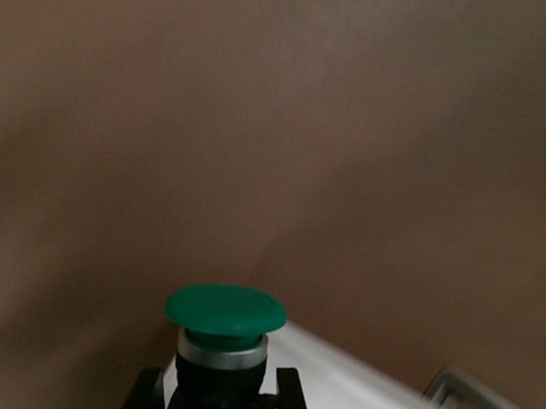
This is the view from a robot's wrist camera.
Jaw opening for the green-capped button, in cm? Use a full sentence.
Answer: For the green-capped button, the width is 3.8 cm.
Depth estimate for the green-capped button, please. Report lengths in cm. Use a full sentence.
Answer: The photo places the green-capped button at a depth of 14.3 cm.
